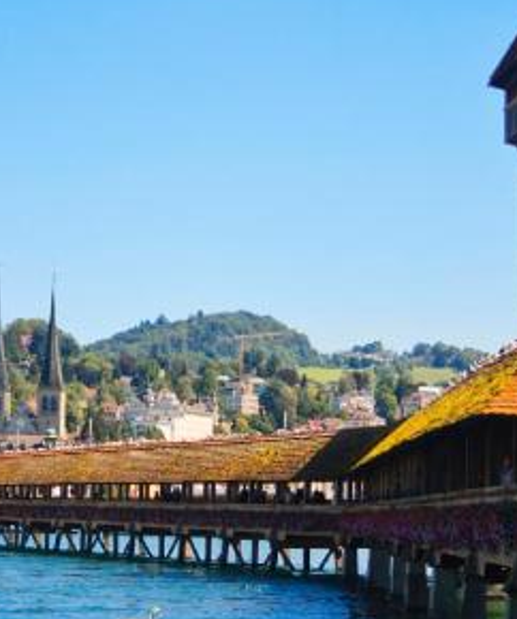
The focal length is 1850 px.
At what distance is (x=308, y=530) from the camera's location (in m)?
76.6

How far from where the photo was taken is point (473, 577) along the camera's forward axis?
115 ft

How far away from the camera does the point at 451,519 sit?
34.1m

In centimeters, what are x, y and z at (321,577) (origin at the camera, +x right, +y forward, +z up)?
(272, 8000, -1158)

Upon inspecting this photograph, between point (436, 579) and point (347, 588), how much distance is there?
957 inches

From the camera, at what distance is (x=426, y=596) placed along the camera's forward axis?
50.0 metres

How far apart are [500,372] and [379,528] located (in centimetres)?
1943

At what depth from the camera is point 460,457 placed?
41469mm

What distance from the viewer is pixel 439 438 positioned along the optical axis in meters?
39.8

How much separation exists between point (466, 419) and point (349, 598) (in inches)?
1326

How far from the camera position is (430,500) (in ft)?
129

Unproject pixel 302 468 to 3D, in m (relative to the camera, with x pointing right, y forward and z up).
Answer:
(1.86, 78.92, -6.78)

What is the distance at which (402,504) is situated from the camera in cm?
4612

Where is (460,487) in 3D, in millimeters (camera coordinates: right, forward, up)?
(4283, 39540, -3793)

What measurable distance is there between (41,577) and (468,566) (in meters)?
42.3

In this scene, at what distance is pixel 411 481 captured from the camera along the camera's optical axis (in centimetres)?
4922

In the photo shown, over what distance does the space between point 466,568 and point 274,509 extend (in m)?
44.5
